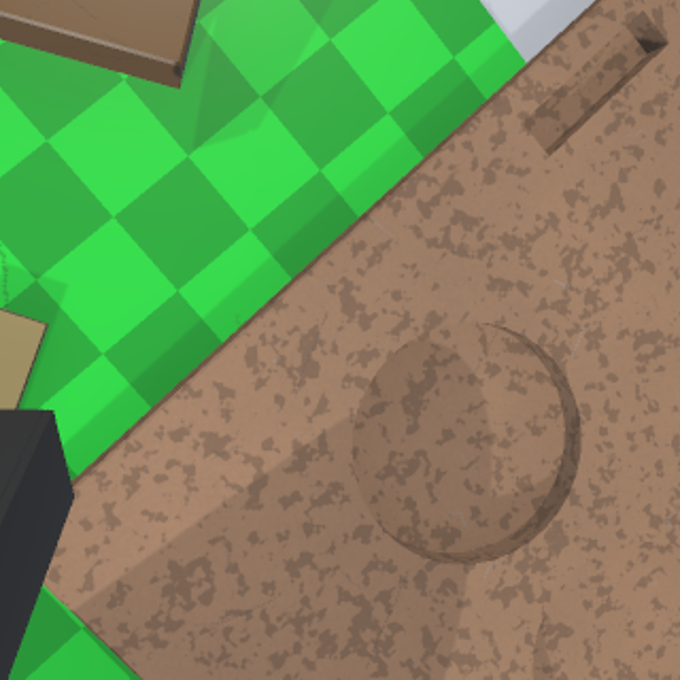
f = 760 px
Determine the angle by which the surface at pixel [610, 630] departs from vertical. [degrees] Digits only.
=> 90
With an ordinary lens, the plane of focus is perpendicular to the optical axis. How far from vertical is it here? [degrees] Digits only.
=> 76
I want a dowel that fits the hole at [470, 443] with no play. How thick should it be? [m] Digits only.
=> 0.043
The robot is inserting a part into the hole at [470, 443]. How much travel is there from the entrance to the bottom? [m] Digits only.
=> 0.006
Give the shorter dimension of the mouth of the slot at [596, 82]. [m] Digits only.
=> 0.008
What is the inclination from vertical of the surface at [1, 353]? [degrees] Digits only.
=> 90
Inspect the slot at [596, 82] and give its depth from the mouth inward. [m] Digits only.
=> 0.006
